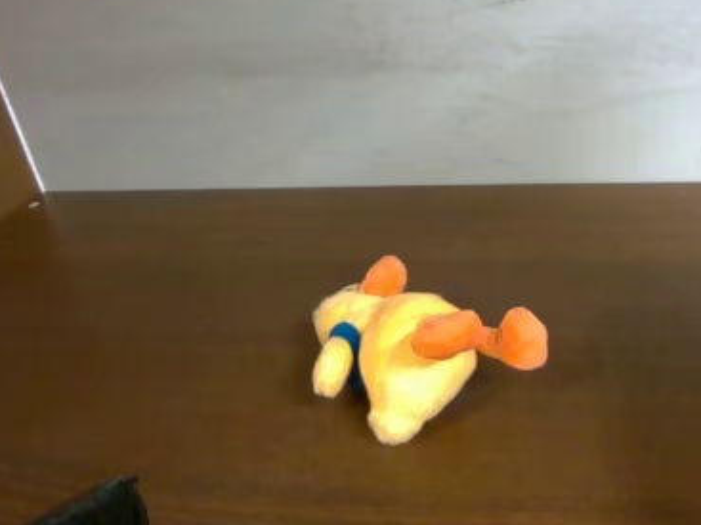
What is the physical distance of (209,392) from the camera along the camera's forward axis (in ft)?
1.292

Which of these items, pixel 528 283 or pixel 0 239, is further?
pixel 0 239

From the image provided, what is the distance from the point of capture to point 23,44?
26.33 inches

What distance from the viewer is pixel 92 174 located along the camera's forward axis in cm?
72.5

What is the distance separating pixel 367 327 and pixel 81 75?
1.576 ft

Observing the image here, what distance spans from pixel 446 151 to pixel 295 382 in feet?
1.013

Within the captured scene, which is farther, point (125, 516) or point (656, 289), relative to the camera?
point (656, 289)

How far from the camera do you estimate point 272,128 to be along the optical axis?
0.641m

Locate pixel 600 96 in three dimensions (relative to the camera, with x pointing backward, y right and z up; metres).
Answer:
(-0.539, 0.225, 0.151)

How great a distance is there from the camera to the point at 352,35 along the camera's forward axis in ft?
1.883

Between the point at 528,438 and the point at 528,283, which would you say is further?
the point at 528,283

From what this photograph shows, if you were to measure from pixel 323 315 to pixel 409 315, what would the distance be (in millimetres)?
71

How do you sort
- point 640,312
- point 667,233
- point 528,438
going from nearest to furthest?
point 528,438
point 640,312
point 667,233

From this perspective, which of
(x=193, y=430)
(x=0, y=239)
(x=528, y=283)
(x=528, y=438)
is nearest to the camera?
(x=528, y=438)

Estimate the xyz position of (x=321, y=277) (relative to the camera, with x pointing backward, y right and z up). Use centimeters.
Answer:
(-49.7, -2.1, -1.2)

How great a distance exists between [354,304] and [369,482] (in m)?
0.103

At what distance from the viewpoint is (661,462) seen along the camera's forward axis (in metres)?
0.285

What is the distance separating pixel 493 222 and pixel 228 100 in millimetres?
290

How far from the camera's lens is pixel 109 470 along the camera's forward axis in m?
0.348

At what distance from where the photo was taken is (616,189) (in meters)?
0.564

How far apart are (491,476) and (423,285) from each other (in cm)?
19.1

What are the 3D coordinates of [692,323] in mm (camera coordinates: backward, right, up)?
(-374, 221, -39)

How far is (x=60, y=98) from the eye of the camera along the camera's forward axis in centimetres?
68.8
